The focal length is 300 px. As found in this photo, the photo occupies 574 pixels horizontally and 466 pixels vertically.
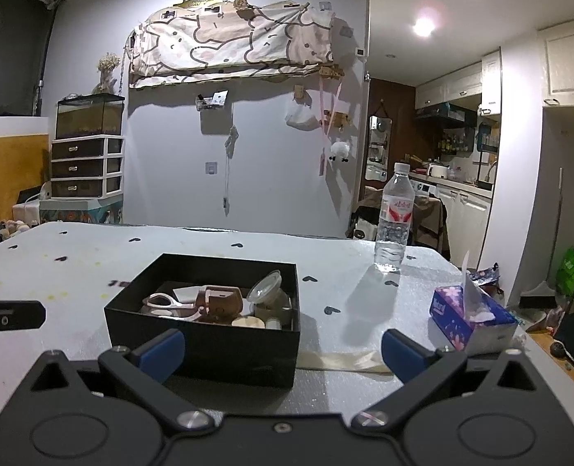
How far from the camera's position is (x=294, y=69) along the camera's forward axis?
1236mm

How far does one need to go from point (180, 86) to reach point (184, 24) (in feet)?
1.11

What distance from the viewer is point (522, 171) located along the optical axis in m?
1.42

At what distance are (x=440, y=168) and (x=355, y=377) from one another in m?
2.96

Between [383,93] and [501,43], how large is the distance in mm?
1919

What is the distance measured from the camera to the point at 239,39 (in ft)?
3.95

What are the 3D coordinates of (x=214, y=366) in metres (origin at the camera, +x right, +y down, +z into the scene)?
(-0.071, 0.129, 0.272)

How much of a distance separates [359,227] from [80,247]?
44.97 inches

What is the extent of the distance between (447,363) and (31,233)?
996 mm

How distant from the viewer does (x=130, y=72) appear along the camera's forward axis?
3.976ft

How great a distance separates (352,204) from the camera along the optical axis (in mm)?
1434

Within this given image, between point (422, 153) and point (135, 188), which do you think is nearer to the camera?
point (135, 188)

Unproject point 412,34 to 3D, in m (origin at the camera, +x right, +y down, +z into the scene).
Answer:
(0.931, -1.514, 1.805)

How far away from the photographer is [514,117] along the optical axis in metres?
1.47

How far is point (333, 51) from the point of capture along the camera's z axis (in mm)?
1230

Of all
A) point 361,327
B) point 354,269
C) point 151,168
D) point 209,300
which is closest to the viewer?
point 209,300

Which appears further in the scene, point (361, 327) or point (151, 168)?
point (151, 168)

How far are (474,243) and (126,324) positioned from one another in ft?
7.52

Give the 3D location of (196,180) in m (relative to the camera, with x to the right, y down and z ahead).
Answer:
(-0.431, -0.257, 1.412)

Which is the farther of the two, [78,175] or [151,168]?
[151,168]

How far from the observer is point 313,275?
0.58 m

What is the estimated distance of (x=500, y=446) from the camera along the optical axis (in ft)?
0.11

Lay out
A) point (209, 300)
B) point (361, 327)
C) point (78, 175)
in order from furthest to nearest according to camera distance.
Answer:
point (78, 175) > point (361, 327) > point (209, 300)
